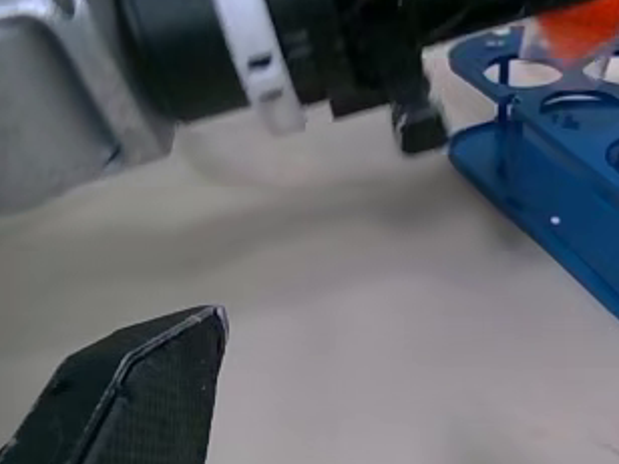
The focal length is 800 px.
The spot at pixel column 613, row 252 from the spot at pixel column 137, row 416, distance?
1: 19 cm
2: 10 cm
1: 19 cm
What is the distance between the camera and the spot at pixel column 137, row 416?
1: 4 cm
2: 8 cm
2: 8 cm
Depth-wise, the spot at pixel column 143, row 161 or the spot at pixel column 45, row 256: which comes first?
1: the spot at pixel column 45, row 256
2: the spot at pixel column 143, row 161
2: the spot at pixel column 143, row 161
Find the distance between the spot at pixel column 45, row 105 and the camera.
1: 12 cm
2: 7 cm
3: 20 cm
3: 20 cm
